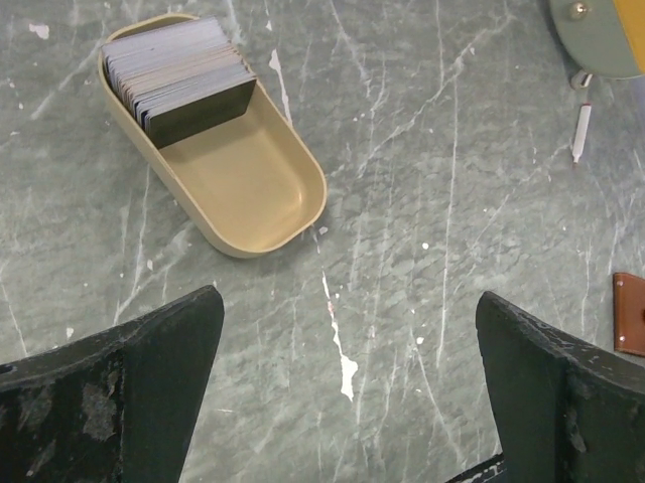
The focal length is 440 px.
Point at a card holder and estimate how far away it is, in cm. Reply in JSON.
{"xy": [635, 311], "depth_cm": 57.6}
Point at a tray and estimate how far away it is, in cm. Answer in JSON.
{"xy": [240, 171], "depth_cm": 36.4}
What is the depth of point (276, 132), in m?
0.366
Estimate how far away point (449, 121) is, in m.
0.496
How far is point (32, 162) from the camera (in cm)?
30.1
